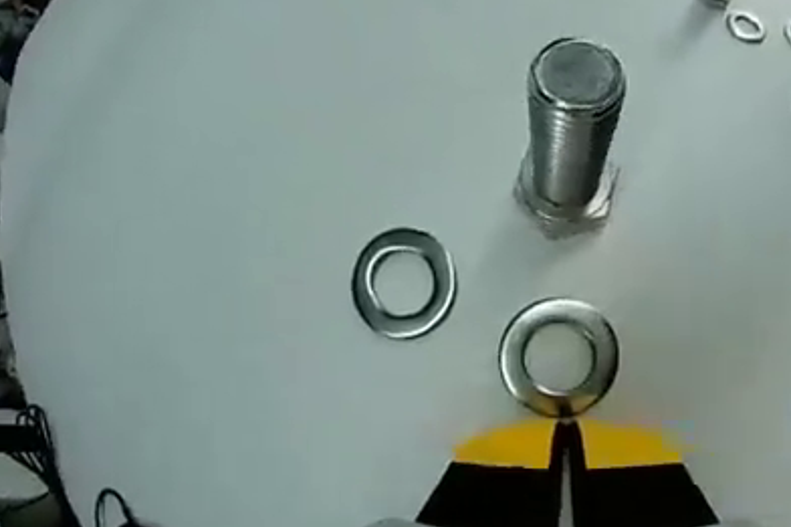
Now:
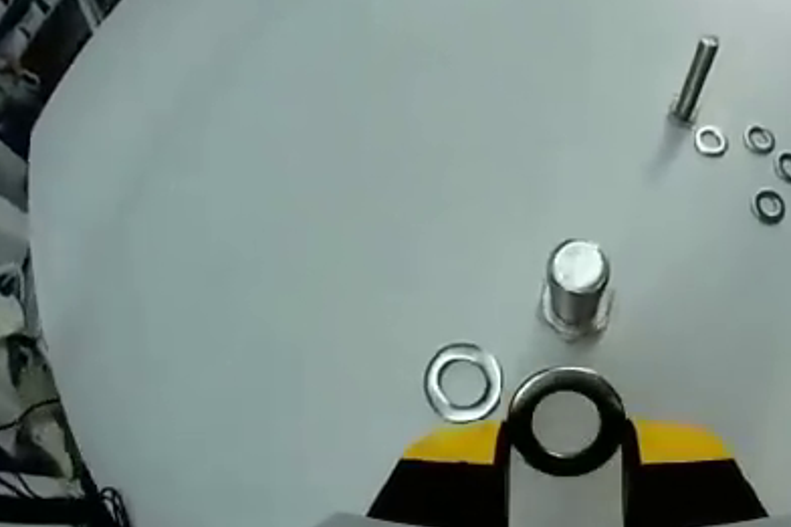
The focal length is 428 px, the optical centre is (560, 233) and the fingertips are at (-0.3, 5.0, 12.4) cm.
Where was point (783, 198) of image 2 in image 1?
out of view
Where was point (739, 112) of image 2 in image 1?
[779, 3]
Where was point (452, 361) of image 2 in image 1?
[392, 253]
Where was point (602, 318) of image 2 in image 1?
[601, 203]
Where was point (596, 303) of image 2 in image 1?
[595, 177]
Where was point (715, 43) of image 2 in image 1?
out of view
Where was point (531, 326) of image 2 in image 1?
[505, 215]
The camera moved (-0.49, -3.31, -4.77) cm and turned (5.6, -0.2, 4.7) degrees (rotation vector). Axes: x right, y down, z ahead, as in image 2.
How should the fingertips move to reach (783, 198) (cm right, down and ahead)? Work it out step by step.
In image 1: out of view, so can't triangulate
Depth by eye ≈ 21.2 cm
Right of the camera ≈ 12.3 cm
Down from the camera ≈ -1.9 cm
Offset = (right, down, depth) - fingertips = (12.3, -1.9, 21.2) - (-0.3, 5.0, 12.4) = (12.6, -6.9, 8.8) cm
Between the fingers? no
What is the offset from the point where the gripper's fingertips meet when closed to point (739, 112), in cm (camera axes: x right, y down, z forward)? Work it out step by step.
In image 1: (779, 3)
Lens distortion: too large to triangulate
Depth by eye ≈ 23.2 cm
Right of the camera ≈ 10.7 cm
Down from the camera ≈ -7.2 cm
Offset = (right, down, depth) - fingertips = (10.7, -7.2, 23.2) - (-0.3, 5.0, 12.4) = (11.0, -12.2, 10.8) cm
Between the fingers? no
